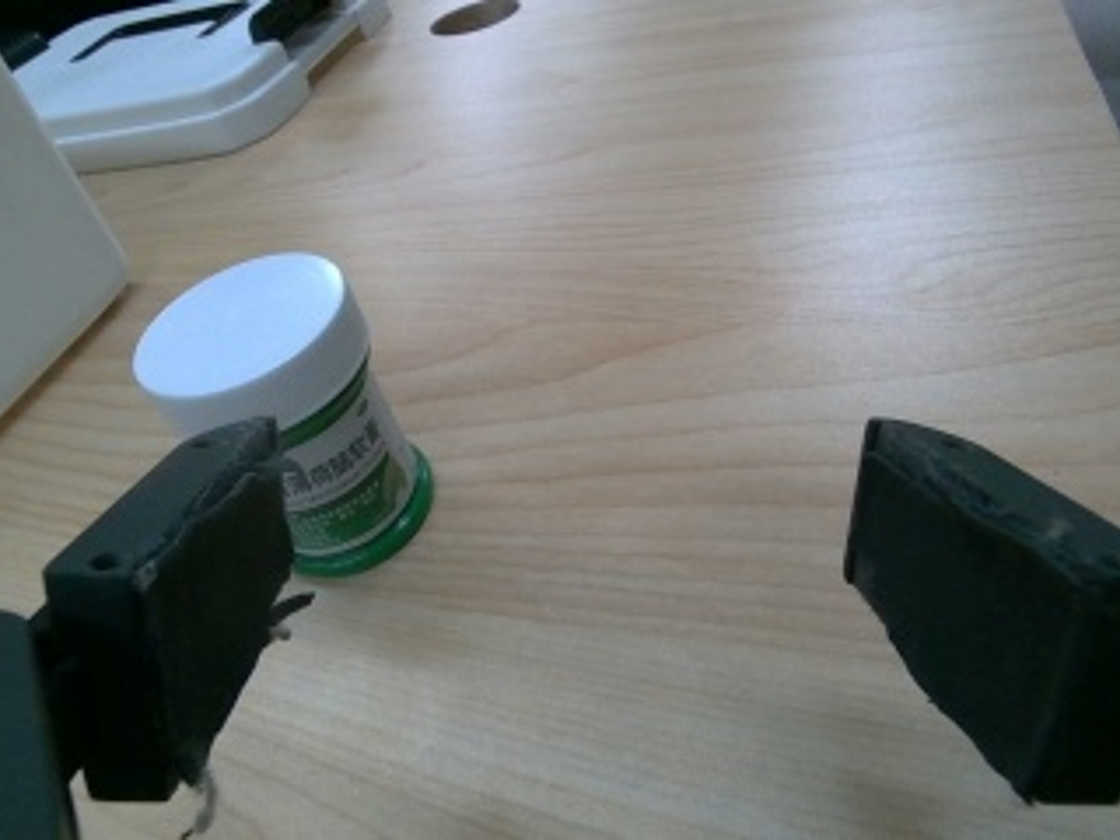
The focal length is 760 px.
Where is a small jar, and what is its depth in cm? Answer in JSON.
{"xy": [253, 348], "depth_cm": 12.6}
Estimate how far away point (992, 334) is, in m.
0.161
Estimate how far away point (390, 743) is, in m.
0.128
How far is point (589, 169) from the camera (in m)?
0.255
